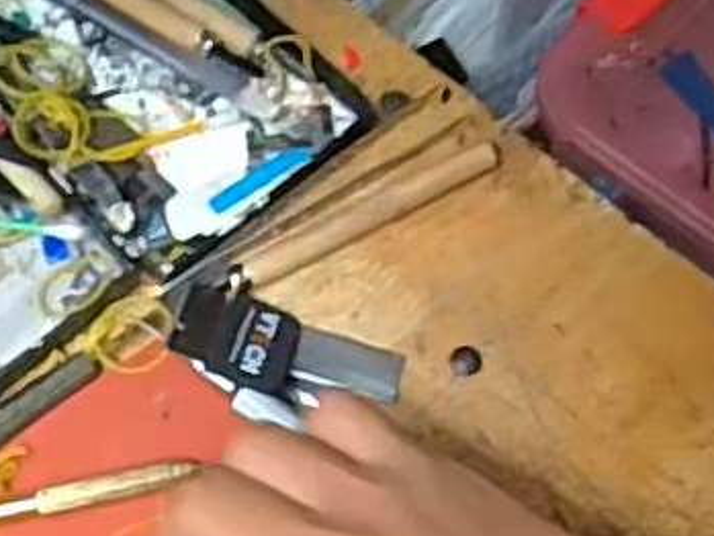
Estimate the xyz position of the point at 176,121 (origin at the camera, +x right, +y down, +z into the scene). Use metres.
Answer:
(-0.068, -0.055, 0.439)

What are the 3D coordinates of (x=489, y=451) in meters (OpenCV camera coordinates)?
(0.044, 0.060, 0.386)

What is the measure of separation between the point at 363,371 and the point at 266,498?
9.7 centimetres

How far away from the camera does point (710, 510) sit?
37.6 centimetres

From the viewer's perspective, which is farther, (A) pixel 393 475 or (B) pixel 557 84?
(B) pixel 557 84

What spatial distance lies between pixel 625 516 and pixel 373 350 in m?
0.10

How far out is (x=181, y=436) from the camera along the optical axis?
38.1 cm

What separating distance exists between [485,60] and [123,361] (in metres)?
0.24

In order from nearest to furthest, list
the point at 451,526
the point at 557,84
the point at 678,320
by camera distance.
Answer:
the point at 451,526
the point at 678,320
the point at 557,84

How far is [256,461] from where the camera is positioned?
321 millimetres

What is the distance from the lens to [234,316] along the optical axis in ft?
1.29

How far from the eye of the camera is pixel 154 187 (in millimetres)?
425

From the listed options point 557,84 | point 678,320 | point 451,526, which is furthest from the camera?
point 557,84

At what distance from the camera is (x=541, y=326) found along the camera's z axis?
405 mm

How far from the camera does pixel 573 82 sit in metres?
0.48

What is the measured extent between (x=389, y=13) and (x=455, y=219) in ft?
0.65

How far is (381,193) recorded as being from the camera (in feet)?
1.37

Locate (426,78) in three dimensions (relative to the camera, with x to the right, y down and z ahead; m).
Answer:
(0.027, -0.072, 0.446)

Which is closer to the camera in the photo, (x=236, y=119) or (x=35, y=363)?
(x=35, y=363)

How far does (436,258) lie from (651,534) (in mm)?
117

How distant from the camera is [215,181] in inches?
16.92

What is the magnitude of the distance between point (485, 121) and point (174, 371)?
15.1 centimetres

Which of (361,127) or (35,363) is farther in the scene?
(361,127)
